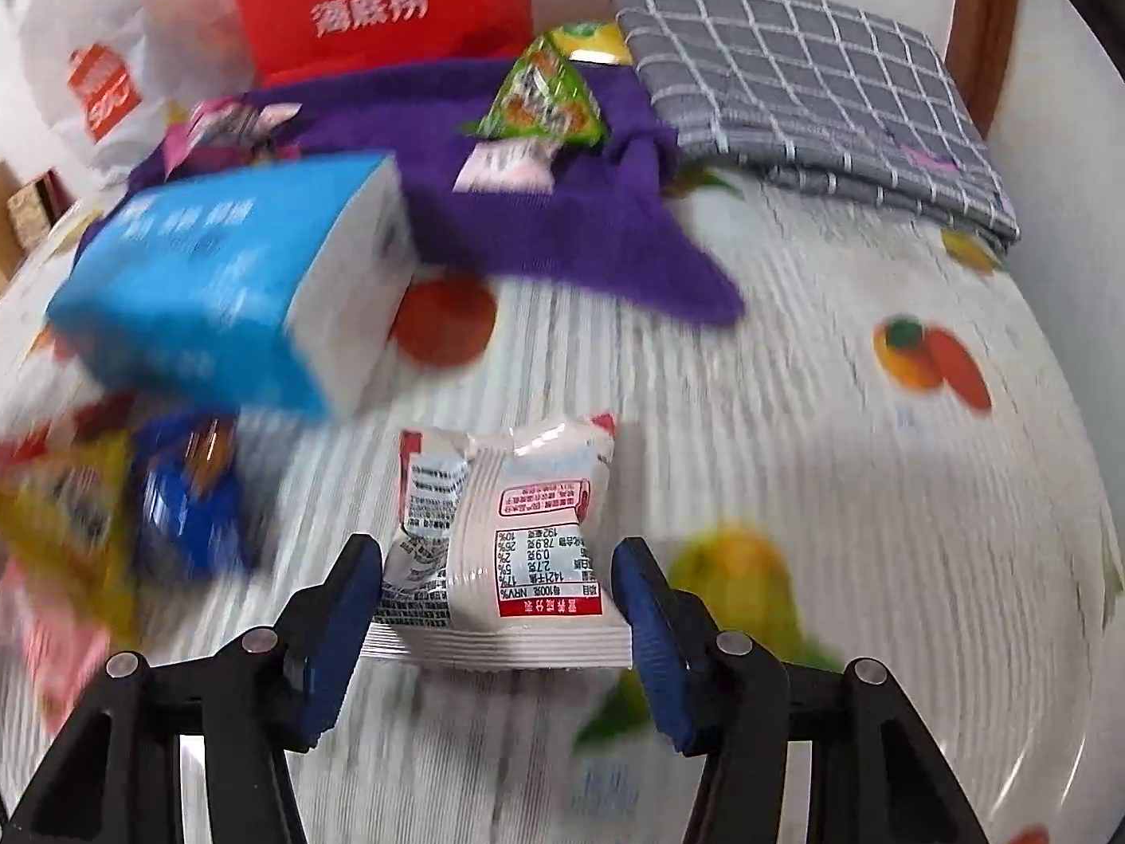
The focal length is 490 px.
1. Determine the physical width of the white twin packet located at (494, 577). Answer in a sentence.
The white twin packet located at (494, 577) is approximately 5.1 cm in width.
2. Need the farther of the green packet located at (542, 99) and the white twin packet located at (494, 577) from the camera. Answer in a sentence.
As for the green packet located at (542, 99) and the white twin packet located at (494, 577), the farther away is the green packet.
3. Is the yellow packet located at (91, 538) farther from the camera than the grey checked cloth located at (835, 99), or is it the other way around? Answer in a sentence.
From the camera's viewpoint, the farther of the yellow packet located at (91, 538) and the grey checked cloth located at (835, 99) is the grey checked cloth.
